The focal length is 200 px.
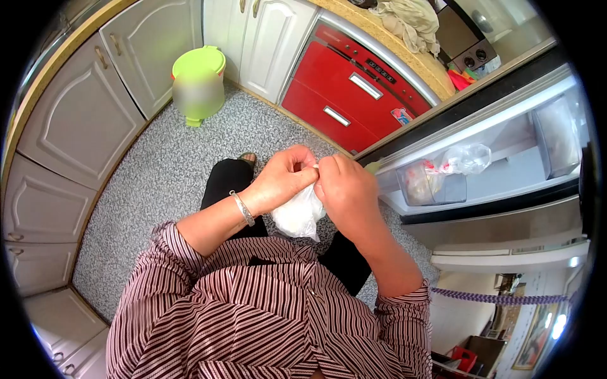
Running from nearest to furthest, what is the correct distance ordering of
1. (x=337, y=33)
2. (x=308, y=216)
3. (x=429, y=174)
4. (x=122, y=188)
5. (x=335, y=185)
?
(x=335, y=185) → (x=308, y=216) → (x=429, y=174) → (x=337, y=33) → (x=122, y=188)

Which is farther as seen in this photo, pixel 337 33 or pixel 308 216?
pixel 337 33

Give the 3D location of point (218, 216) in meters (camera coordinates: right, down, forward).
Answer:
(-0.116, 0.038, 0.267)

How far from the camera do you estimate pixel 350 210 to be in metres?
0.251

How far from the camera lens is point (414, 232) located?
123.8 cm

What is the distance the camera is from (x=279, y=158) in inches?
10.97

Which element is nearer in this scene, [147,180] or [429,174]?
[429,174]

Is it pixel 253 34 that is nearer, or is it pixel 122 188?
pixel 253 34

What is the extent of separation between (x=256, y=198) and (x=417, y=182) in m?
0.388

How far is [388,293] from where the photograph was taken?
10.88 inches

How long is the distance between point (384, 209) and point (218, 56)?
4.257ft

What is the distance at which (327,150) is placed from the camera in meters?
1.134

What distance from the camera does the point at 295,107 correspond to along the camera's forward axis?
3.285 ft

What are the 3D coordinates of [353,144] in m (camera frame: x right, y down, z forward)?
(0.305, -0.257, 1.036)

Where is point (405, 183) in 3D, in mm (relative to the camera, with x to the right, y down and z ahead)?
(282, -20, 460)

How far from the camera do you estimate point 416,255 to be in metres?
1.225

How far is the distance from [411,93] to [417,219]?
37.27 inches

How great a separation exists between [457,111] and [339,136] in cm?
80.6

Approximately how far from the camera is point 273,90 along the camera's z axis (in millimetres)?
930

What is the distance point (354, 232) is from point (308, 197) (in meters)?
0.095

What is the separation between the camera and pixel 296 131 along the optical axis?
3.617 ft

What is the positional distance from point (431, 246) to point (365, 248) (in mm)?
1469

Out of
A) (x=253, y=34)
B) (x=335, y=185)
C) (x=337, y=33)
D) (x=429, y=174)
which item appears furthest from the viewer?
(x=253, y=34)
